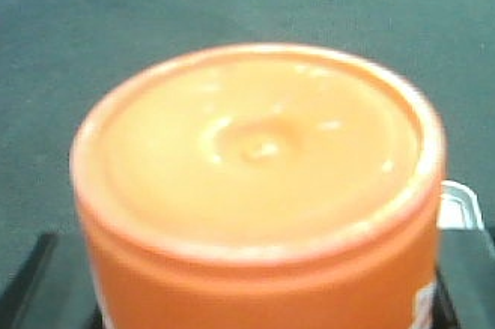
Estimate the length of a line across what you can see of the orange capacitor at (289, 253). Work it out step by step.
Physical span ≈ 3.9 cm
Endpoints: (89, 253), (437, 253)
Span in the image = 437 − 89 = 348 px
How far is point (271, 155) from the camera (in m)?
0.09
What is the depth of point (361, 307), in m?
0.08
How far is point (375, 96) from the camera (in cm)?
9.5
